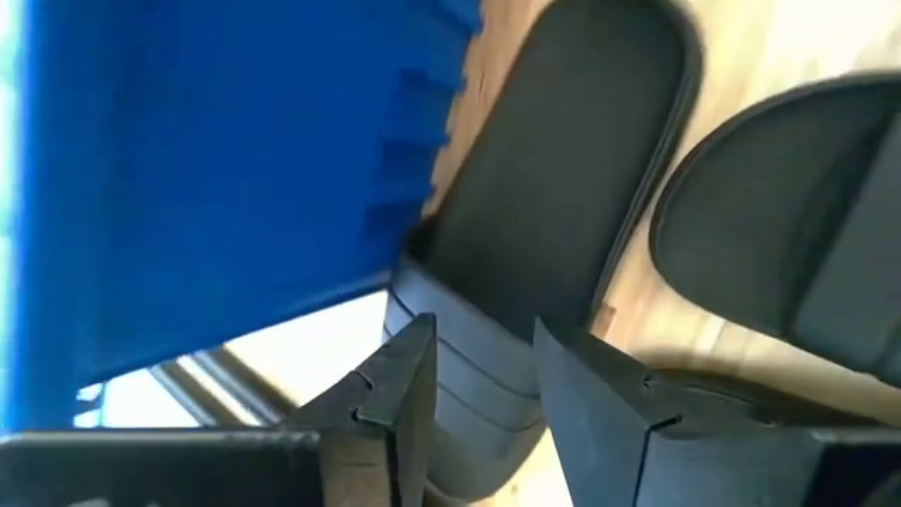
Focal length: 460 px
<question>Direction check: does moving the bin at pixel 211,168 to the black slide at pixel 472,373 mean going left or right in the image? Answer in JSON.</question>
<answer>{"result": "right"}</answer>
<question>Please state whether the black slide at pixel 472,373 is down or up from the bin at pixel 211,168 in the image frame. Answer in JSON.</question>
<answer>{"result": "down"}</answer>
<question>In this wrist-camera image, is the black slide at pixel 472,373 closer to the camera than the bin at pixel 211,168 or farther from it? Answer in JSON.</question>
<answer>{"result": "farther"}</answer>
